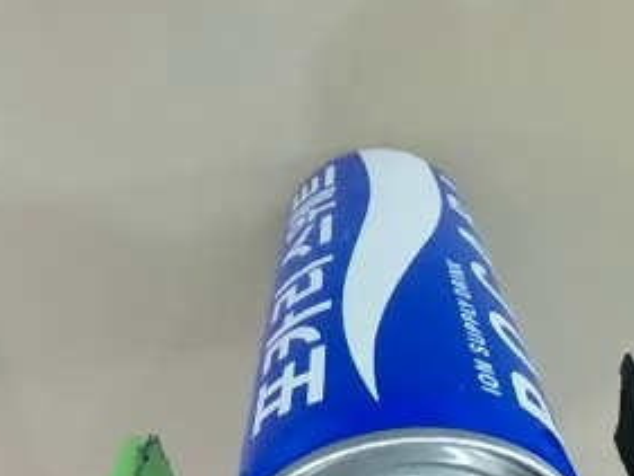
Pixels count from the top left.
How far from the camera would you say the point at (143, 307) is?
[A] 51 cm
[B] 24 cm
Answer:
[B]
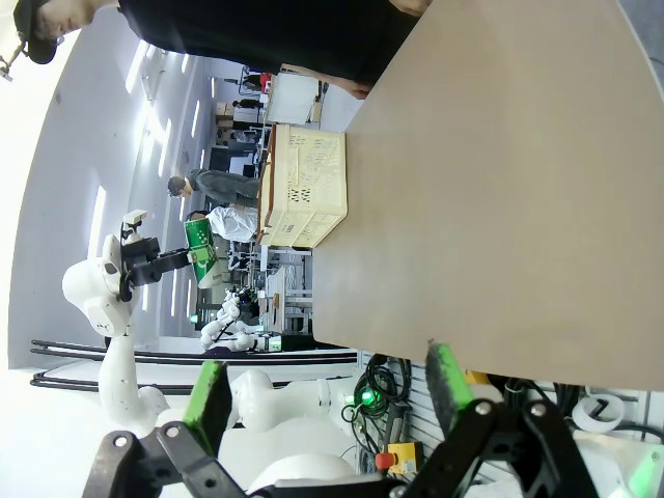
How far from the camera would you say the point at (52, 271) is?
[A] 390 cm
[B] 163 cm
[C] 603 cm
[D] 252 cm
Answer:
[D]
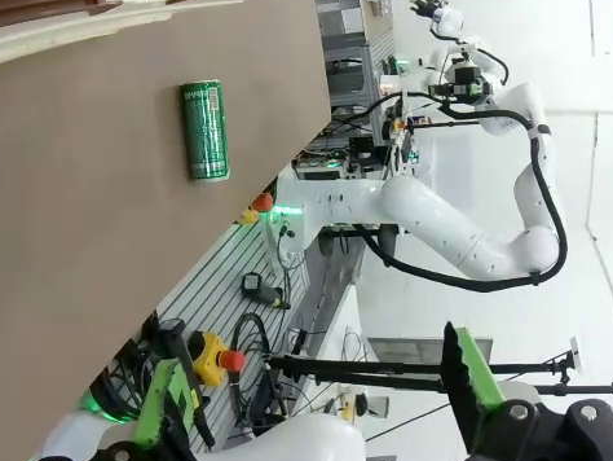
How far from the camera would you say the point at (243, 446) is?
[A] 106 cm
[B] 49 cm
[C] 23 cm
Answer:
[B]
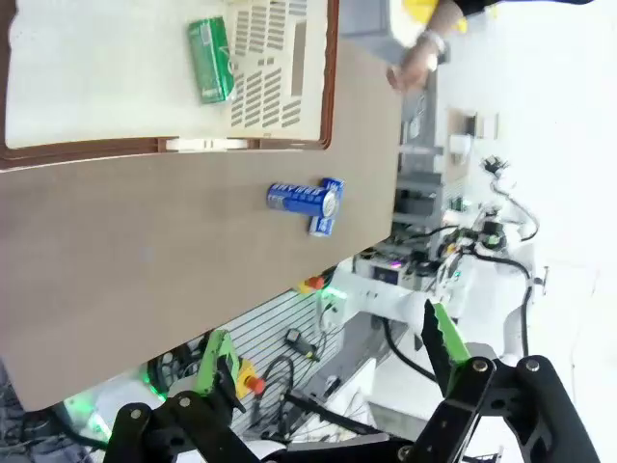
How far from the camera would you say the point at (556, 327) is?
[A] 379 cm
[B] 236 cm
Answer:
[A]
